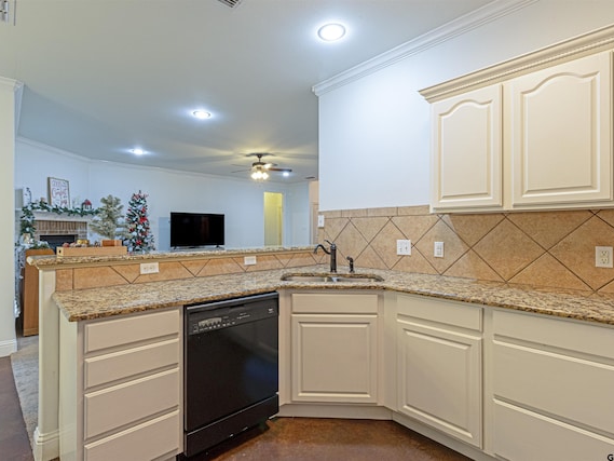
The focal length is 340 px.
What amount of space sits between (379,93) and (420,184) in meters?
0.85

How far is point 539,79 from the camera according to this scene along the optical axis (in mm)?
1755

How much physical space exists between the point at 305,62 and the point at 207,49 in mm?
761

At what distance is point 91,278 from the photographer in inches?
77.1

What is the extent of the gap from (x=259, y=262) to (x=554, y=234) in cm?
197

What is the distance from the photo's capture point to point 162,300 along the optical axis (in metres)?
1.64

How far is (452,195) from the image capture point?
82.0 inches

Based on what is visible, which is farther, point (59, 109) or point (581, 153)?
point (59, 109)

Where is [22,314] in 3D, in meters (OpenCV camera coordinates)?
(-3.47, 1.03, 4.07)

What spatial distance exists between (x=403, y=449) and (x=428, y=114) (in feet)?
7.06

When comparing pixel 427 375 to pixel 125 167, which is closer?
pixel 427 375

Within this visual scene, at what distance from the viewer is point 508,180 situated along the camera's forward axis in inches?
73.5

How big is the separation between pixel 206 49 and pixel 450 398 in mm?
2787

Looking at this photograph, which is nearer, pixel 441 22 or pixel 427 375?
pixel 427 375

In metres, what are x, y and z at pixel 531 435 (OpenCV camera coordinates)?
(0.99, 0.91, 1.55)

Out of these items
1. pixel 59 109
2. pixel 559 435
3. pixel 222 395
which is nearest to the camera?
pixel 559 435

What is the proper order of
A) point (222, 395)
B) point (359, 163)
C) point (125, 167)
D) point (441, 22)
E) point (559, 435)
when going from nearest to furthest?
point (559, 435) → point (222, 395) → point (441, 22) → point (359, 163) → point (125, 167)

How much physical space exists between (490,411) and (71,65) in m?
3.72

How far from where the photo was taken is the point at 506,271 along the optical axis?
212 cm

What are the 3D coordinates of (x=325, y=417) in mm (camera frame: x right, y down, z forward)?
(116, 1212, 2223)

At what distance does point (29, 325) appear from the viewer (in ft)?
12.3

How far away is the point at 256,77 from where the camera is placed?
9.89 feet

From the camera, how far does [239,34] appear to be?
235 cm
